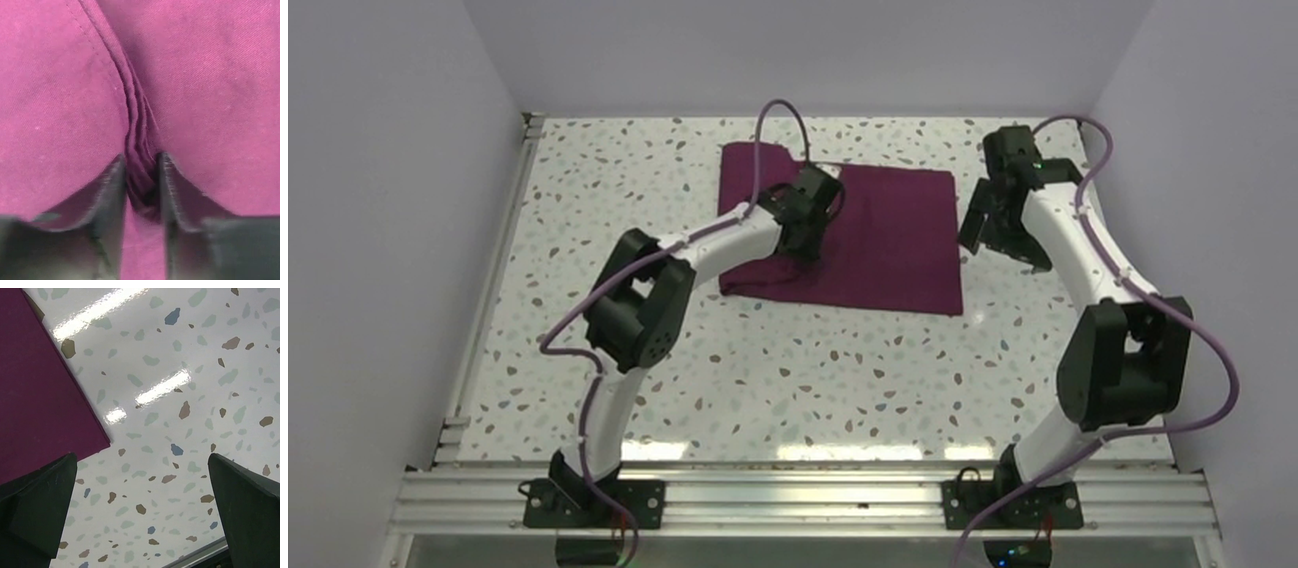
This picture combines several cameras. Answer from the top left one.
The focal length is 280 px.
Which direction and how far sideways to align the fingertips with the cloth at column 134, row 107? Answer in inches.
Looks like 0.2 inches to the left.
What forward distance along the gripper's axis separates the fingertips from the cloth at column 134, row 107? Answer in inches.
0.6 inches or so.
